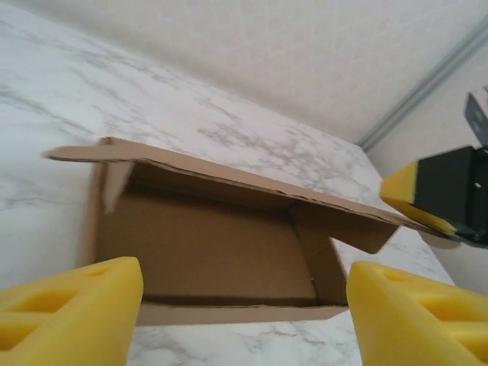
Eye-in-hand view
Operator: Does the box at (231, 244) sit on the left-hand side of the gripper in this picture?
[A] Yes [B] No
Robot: A
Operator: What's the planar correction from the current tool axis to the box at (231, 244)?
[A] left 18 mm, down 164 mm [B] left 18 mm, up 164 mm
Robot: A
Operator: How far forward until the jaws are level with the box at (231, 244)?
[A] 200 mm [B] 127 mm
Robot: A
